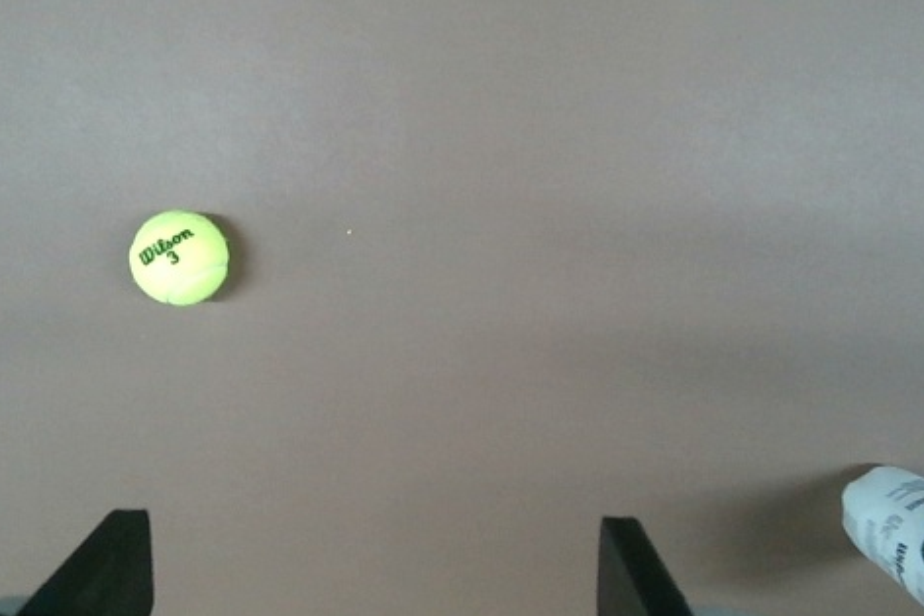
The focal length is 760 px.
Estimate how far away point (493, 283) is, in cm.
58.2
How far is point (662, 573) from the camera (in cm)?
12.8
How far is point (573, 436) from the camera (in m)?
0.59
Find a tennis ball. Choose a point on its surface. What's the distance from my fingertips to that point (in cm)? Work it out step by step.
Where the fingertips would meet: pixel (376, 558), depth: about 16.4 cm
Tennis ball: pixel (179, 254), depth: about 52.5 cm
Ahead = object depth - fingertip depth = 52.5 - 16.4 = 36.1 cm
Right of the fingertips: about -15.9 cm
Down from the fingertips: about -7.4 cm
Distance = sqrt(ahead^2 + right^2 + down^2) = sqrt(36.1^2 + (-15.9)^2 + (-7.4)^2) = 40.1 cm
